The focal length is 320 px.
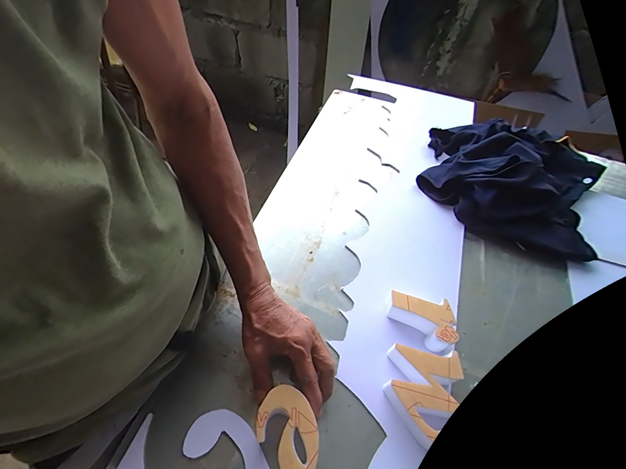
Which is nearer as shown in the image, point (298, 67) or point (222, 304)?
point (222, 304)

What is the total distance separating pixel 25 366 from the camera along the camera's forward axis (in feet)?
0.630

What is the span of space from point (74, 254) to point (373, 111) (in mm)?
697

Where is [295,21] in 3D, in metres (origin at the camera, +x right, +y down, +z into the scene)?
(-0.070, -0.837, 1.245)

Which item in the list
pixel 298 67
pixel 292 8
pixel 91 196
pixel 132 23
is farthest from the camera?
pixel 298 67

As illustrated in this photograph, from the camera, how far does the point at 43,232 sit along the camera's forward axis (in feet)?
0.639

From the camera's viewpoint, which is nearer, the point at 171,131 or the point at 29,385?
the point at 29,385

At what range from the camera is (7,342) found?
18.9 cm

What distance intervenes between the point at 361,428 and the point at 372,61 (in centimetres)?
132.5

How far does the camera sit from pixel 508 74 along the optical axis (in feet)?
4.000

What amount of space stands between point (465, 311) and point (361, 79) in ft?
2.107

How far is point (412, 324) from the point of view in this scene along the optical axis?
1.471 ft

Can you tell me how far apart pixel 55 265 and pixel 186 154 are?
173 mm

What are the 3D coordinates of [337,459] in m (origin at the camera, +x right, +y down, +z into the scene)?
(0.029, 0.261, 0.367)

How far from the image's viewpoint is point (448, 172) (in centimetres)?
59.1

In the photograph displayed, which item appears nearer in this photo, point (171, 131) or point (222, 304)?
point (171, 131)

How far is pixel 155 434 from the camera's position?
0.368m

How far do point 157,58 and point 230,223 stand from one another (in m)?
0.175

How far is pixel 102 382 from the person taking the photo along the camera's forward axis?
0.251 meters

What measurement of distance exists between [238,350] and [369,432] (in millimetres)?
192

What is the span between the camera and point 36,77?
0.160m

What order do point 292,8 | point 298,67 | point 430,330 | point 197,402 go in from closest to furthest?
point 197,402 < point 430,330 < point 292,8 < point 298,67

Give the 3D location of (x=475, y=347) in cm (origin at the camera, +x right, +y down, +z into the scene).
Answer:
(23.4, 16.3, 45.8)
